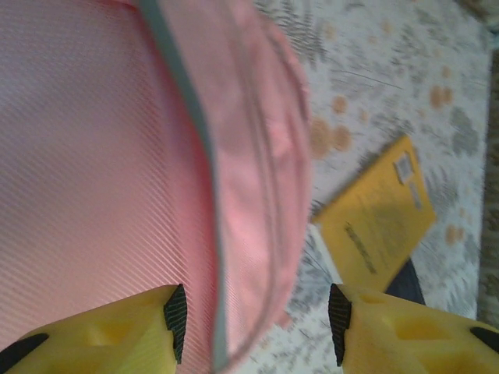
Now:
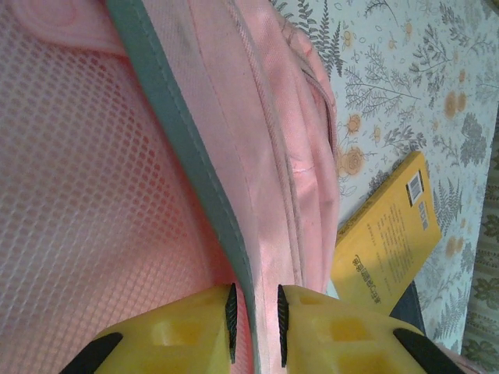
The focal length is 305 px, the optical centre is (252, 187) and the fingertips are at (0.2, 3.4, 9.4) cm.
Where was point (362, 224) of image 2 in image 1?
[353, 195]
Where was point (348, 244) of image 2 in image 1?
[339, 211]
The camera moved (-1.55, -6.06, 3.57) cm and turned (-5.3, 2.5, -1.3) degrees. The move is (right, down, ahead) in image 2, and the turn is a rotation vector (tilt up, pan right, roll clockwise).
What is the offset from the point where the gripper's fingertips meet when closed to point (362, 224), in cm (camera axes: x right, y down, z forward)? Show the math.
In image 1: (353, 195)
Lens distortion: small
Without the rotation = (353, 195) rotated by (5.3, -2.5, 1.3) degrees = (339, 169)
Shift in y = 169 - 224 = -55 px
Pixels from centre = 169 - 187 = -18 px
Depth = (focal length * move down - pixels from centre * move ahead) / shift = (305 * (-6.06) - (-18) * 3.57) / (-55) = (-1848.3 - (-64.26)) / (-55) = -1784.04 / (-55) = 32.4 cm
Right of the camera ≈ 11.9 cm
Down from the camera ≈ 4.0 cm
From the fingertips = (right, down, depth) - fingertips = (11.9, 4.0, 32.4) - (0.2, 3.4, 9.4) = (11.7, 0.6, 23.0) cm
Would the fingertips close on that exact spot? no
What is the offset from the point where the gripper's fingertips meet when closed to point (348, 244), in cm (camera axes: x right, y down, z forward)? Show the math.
In image 1: (339, 211)
Lens distortion: small
Without the rotation = (339, 211) rotated by (5.3, -2.5, 1.3) degrees = (324, 184)
Shift in y = 184 - 244 = -60 px
Pixels from centre = 184 - 187 = -3 px
Depth = (focal length * move down - pixels from centre * move ahead) / shift = (305 * (-6.06) - (-3) * 3.57) / (-60) = (-1848.3 - (-10.71)) / (-60) = -1837.59 / (-60) = 30.6 cm
Right of the camera = (x - centre x) * depth / focal length = (348 - 252) * 30.6 / 305 = 9.6 cm
Down from the camera = (y - centre y) * depth / focal length = (244 - 187) * 30.6 / 305 = 5.7 cm
From the fingertips = (right, down, depth) - fingertips = (9.6, 5.7, 30.6) - (0.2, 3.4, 9.4) = (9.4, 2.3, 21.2) cm
Would the fingertips close on that exact spot? no
